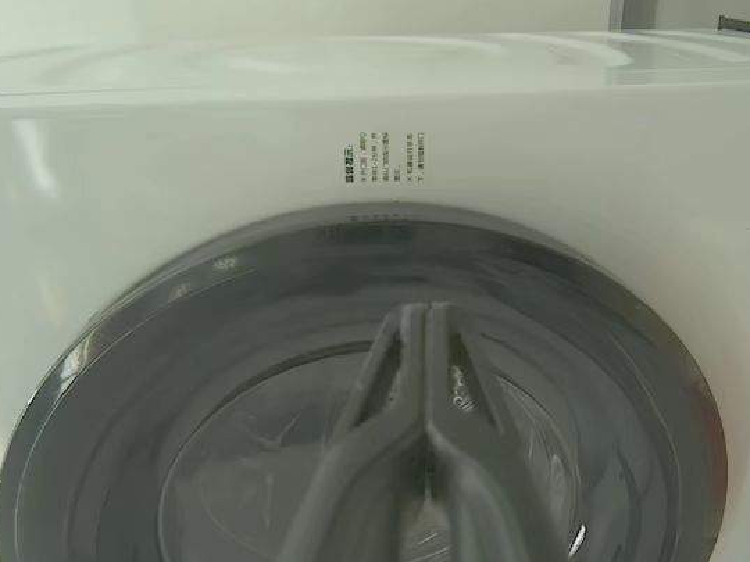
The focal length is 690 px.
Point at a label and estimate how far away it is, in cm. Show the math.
Location: (385, 154)
Edges: (343, 157), (425, 157)
Size in the image = 425 − 343 = 82 px
Physical size ≈ 4.8 cm
Depth = focal length × physical size / size in the image = 690 × 4.8 / 82 = 40.4 cm
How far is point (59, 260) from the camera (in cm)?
39.5
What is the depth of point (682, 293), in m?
0.46
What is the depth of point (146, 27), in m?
0.93
